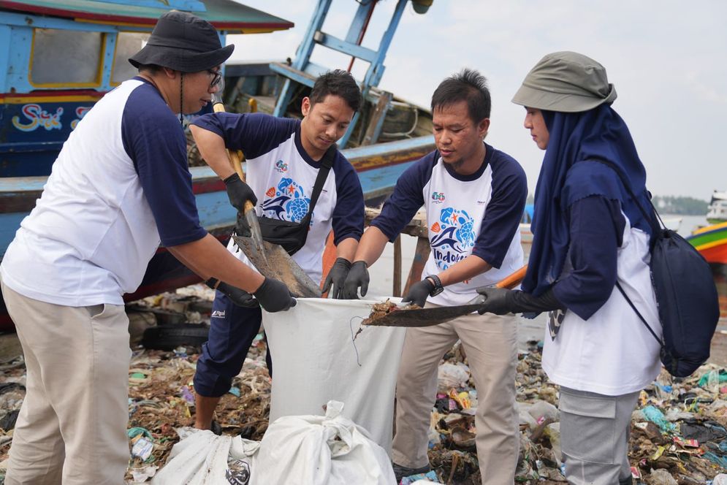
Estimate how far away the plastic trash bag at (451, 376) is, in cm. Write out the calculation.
Endpoints: (437, 377), (469, 377)
True size ≈ 22.7 cm
Apparent size = 469 − 437 = 32 px
Focal length ≈ 680 px
Depth = focal length × true size ÷ apparent size = 680 × 22.7 ÷ 32 = 482.4 cm
